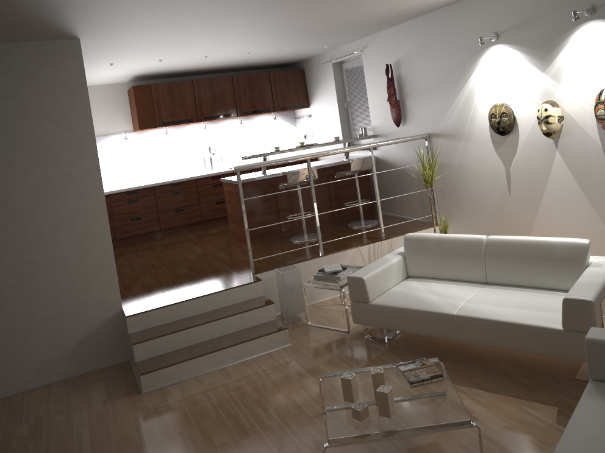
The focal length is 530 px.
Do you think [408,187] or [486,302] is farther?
[408,187]

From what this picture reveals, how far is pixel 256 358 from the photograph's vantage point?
4517 millimetres

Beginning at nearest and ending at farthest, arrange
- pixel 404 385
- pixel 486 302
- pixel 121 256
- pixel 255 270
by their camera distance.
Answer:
pixel 404 385, pixel 486 302, pixel 255 270, pixel 121 256

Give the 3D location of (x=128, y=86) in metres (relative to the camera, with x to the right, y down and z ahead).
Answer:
(-2.65, -2.13, 7.93)

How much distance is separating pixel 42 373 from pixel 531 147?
15.0 ft

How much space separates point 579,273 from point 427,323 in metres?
1.10

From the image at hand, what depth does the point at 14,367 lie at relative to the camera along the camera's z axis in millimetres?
4517

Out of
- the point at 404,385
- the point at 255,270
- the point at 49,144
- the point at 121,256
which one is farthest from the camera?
the point at 121,256

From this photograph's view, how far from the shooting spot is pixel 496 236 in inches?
166

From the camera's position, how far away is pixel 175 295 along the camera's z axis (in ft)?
16.2

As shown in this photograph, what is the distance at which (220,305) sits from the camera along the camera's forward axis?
4914 millimetres

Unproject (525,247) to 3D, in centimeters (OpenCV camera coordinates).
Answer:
(165, 15, 403)

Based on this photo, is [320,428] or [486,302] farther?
[486,302]

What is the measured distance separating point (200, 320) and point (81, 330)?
3.31ft

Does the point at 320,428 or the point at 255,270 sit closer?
the point at 320,428

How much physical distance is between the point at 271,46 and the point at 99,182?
2.85 metres

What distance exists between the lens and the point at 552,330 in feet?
11.1

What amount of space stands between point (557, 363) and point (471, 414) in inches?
33.0

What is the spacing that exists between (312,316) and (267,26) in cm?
281

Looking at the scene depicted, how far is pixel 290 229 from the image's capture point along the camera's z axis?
6791 millimetres

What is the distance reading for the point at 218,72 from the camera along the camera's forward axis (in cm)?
834

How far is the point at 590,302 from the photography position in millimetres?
3206

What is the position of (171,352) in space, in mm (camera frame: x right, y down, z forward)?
(-1050, 993, 4504)
